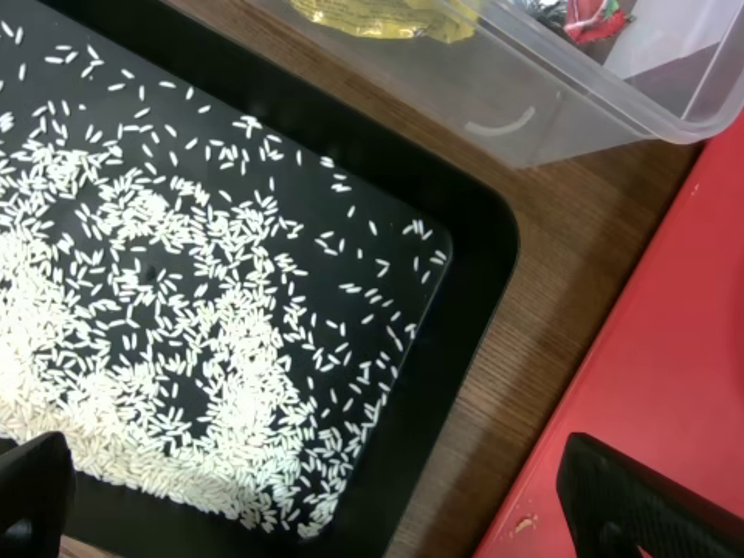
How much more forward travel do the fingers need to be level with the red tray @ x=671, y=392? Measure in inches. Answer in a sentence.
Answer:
In the pointing direction, the distance still to close between the jaws and the red tray @ x=671, y=392 is 5.6 in.
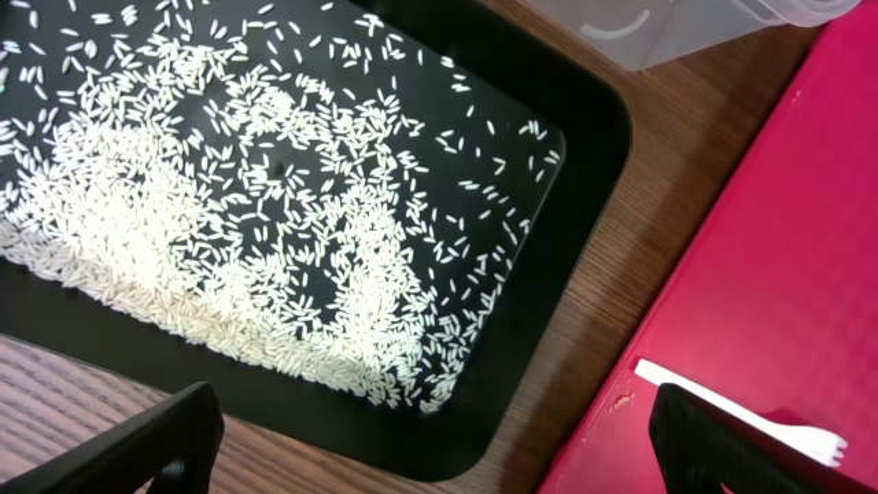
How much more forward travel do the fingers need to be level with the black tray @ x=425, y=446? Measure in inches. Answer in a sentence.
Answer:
In the pointing direction, the distance still to close between the jaws and the black tray @ x=425, y=446 is 3.0 in.
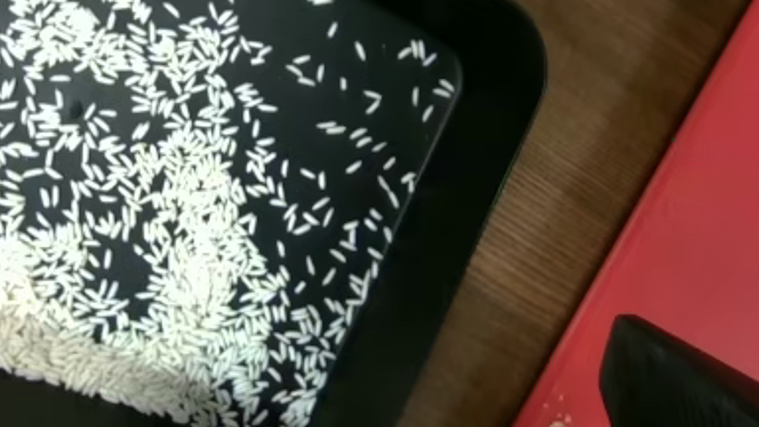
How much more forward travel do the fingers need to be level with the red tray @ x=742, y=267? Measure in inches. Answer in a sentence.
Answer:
In the pointing direction, the distance still to close between the jaws and the red tray @ x=742, y=267 is 5.6 in.
